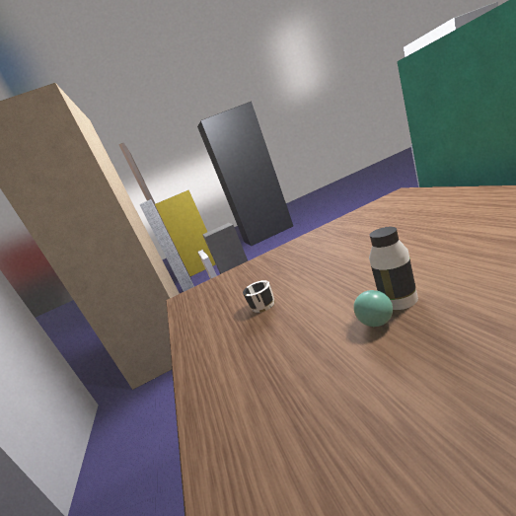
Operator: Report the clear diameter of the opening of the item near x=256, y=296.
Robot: About 39 mm
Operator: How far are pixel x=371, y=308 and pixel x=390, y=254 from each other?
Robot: About 67 mm
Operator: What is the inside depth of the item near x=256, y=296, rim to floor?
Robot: About 32 mm
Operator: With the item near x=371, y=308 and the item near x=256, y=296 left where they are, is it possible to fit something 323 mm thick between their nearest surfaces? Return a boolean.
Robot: False
